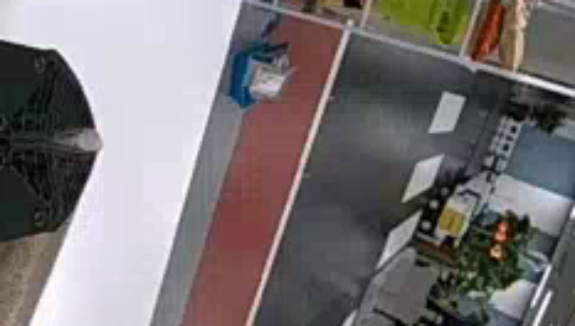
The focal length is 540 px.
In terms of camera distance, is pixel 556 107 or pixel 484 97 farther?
pixel 556 107

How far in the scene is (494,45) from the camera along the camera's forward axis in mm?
1338

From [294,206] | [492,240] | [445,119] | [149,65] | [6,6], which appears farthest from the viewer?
[492,240]

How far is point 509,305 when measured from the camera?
11890mm

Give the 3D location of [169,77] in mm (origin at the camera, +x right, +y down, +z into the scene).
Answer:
(-126, -90, 559)

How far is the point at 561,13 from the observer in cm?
181.1

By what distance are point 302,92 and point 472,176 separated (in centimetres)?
965.2

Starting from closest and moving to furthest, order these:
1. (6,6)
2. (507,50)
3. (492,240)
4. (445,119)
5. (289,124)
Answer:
1. (6,6)
2. (507,50)
3. (289,124)
4. (445,119)
5. (492,240)

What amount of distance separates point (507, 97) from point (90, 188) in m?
13.03

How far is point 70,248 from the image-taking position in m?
0.53

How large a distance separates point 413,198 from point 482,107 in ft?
11.16

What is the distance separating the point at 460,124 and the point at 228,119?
6.77m

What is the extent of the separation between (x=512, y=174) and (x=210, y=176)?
39.308 feet

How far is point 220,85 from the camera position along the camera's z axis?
85.20 inches

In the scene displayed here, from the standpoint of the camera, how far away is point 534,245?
12590mm

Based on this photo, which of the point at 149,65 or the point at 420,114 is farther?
the point at 420,114

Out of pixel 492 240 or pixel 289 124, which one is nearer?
pixel 289 124

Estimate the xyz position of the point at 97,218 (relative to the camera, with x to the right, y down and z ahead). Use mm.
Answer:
(-196, 57, 547)

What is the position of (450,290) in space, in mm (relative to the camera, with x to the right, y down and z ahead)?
(2737, 2136, 9178)

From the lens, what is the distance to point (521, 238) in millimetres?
9852

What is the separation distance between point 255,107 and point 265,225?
3.022ft

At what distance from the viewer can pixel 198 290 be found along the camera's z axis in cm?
275.2

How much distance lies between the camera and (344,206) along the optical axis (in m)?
4.50
